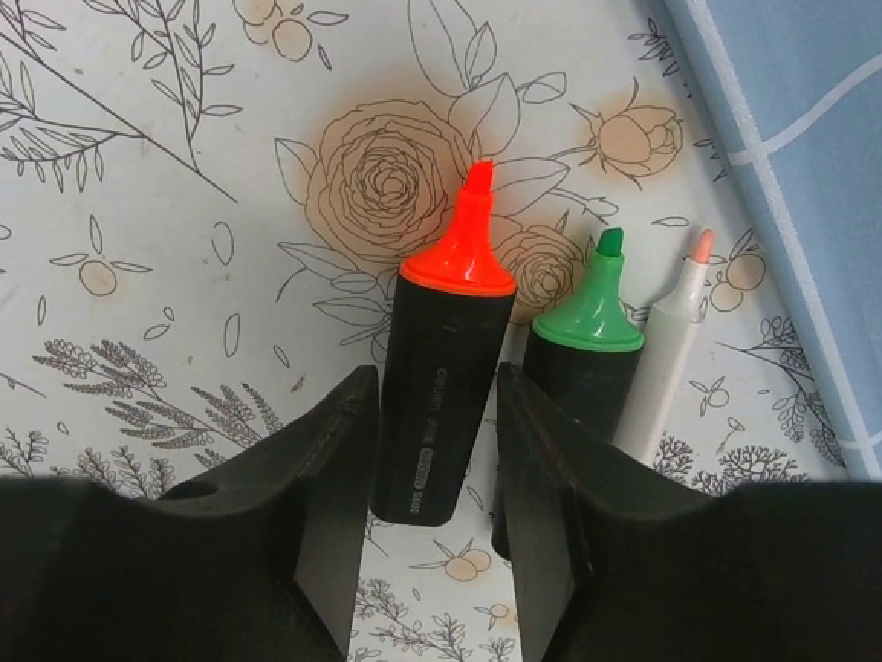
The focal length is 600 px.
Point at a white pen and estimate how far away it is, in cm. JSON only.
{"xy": [674, 321], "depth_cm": 14.7}
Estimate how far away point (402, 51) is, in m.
0.127
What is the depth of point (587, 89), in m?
0.130
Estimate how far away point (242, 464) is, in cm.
8.5
